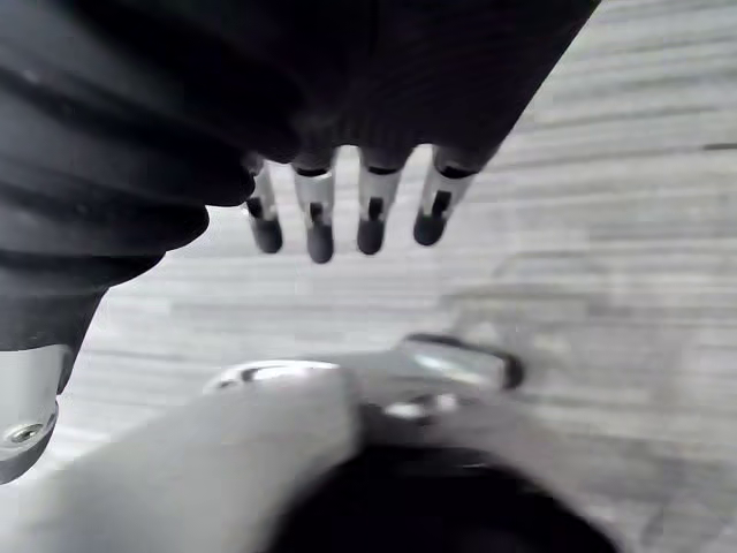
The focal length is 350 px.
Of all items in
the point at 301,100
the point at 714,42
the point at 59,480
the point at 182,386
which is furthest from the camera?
the point at 182,386

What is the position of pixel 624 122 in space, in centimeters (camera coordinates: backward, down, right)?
(-45.8, -22.3, 35.3)

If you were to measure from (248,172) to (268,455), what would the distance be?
0.185 meters

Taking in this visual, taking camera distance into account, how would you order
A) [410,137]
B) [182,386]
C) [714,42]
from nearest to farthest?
[410,137], [714,42], [182,386]

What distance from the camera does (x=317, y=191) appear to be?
141 mm

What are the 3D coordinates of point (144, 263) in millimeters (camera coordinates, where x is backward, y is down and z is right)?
(-119, -9, -73)

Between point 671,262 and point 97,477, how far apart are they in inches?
24.68

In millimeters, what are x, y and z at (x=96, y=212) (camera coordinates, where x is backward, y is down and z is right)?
(-80, -18, -61)

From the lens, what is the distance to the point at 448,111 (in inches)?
3.40

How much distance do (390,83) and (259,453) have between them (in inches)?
8.08

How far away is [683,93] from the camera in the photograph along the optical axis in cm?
43.9

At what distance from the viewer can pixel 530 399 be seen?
48.3 centimetres

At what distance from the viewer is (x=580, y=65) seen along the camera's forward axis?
47.4cm

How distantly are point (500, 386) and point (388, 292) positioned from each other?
20.9 centimetres

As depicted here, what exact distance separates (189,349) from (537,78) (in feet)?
2.299

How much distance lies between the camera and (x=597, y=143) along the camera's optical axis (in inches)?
18.41

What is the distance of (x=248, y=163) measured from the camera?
2.80 inches

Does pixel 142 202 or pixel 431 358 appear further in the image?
pixel 431 358

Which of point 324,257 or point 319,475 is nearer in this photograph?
point 324,257

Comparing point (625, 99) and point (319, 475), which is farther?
point (625, 99)

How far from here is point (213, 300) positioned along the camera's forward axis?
64.6 centimetres

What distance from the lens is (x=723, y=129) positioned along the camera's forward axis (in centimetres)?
42.7

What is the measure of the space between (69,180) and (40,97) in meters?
0.036
